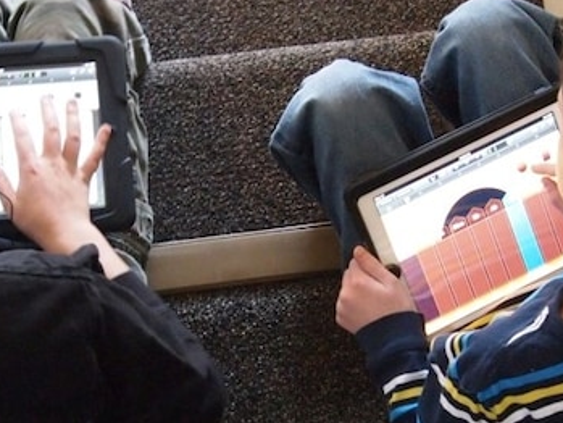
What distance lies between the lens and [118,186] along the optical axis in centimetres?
94

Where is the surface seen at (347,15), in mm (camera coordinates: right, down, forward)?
(97, -289, 1334)

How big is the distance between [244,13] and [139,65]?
0.78ft

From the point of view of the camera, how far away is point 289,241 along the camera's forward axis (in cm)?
106

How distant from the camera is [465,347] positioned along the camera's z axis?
0.73 m

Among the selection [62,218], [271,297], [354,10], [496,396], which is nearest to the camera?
[496,396]

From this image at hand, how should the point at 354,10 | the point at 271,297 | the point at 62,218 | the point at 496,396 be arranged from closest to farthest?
the point at 496,396
the point at 62,218
the point at 271,297
the point at 354,10

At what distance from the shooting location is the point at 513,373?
679 mm

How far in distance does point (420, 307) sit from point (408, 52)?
41cm

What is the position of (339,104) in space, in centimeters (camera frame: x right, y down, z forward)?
(6, -12, 98)

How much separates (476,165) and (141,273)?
1.18 feet

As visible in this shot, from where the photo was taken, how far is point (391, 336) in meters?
0.89

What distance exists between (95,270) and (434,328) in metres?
0.35

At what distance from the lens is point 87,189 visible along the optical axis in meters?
0.90

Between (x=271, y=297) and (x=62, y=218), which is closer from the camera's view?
(x=62, y=218)

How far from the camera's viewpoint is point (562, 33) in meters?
1.15

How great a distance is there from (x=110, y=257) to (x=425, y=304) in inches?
12.3

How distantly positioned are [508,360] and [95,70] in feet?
1.73

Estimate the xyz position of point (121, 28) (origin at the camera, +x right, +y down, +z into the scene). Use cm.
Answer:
(-20, -23, 114)

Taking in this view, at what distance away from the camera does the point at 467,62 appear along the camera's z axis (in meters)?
1.03

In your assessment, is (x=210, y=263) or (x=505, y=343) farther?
(x=210, y=263)

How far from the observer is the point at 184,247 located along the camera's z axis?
1.04 metres

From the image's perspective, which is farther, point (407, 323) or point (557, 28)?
point (557, 28)
